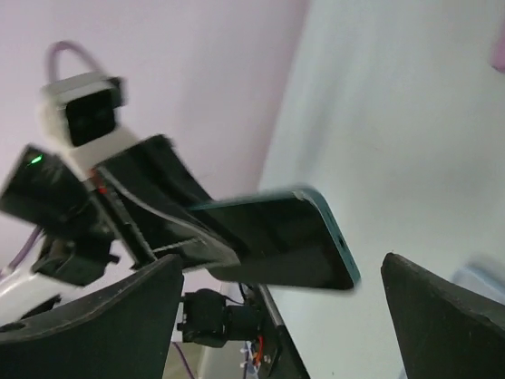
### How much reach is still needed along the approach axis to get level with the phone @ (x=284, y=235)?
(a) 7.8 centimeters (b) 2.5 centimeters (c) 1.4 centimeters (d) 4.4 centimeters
(d)

